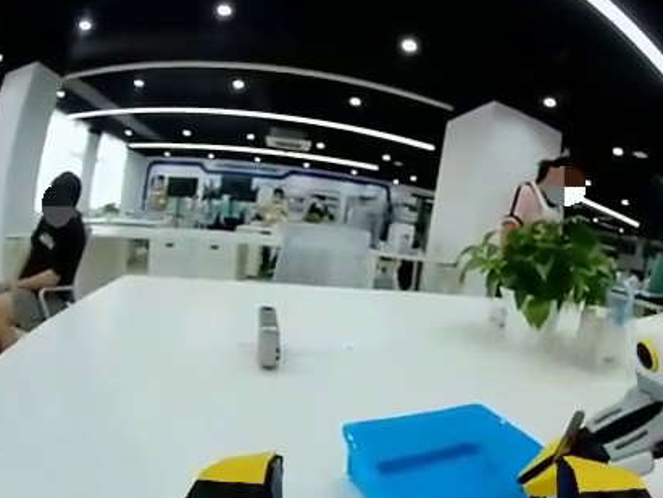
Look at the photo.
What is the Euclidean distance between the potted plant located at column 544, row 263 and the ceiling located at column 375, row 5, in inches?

roughly 105.2 in

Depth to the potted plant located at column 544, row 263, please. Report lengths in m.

roughly 0.615 m

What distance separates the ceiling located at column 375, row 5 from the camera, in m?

roughly 2.303 m

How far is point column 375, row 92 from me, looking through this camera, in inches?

roughly 162.1 in

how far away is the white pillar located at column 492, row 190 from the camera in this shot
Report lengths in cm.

roughly 298.0 cm

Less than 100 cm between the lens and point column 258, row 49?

no

